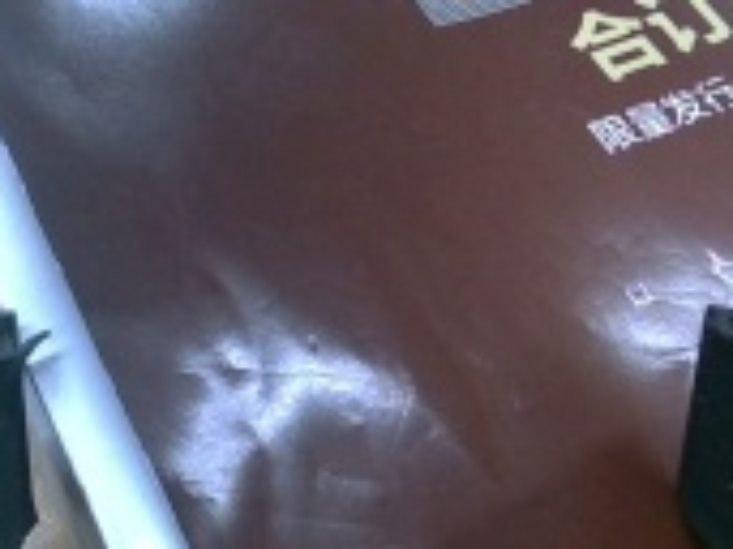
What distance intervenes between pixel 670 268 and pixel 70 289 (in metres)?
0.071

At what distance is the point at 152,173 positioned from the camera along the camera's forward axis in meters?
0.113

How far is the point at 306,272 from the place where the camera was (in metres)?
0.108

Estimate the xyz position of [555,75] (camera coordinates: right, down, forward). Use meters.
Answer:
(0.026, -0.028, 0.135)

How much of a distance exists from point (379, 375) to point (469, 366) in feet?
0.034

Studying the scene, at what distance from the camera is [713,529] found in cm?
9.4

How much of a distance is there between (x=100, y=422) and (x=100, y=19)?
5.6 cm

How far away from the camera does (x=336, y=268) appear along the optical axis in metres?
0.109

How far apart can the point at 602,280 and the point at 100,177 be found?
6.1 cm

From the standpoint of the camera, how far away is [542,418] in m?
0.103

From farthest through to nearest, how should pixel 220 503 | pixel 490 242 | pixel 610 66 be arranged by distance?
1. pixel 610 66
2. pixel 490 242
3. pixel 220 503

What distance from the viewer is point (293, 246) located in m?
0.110

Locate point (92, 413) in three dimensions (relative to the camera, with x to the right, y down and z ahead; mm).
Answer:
(-30, 15, 97)

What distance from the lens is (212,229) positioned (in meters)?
0.110

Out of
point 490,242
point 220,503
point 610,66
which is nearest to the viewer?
point 220,503

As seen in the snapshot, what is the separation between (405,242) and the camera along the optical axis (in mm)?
113

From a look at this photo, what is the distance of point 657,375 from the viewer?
0.108m

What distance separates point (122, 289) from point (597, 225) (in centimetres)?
5.9

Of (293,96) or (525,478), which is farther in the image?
(293,96)

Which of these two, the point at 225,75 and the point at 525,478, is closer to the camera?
the point at 525,478

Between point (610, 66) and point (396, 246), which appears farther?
point (610, 66)

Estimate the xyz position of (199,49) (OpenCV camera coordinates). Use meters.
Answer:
(-0.023, -0.030, 0.125)
